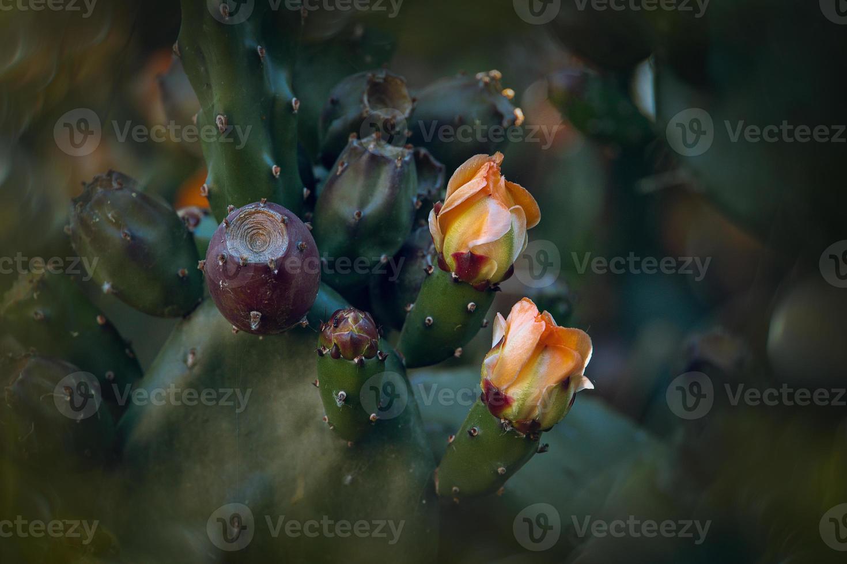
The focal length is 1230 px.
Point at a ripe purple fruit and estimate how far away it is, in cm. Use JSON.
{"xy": [263, 268], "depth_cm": 37.8}
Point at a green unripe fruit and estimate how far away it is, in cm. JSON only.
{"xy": [136, 247], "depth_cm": 42.2}
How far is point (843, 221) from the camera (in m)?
0.478
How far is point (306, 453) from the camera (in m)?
0.433
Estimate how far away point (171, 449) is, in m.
0.438
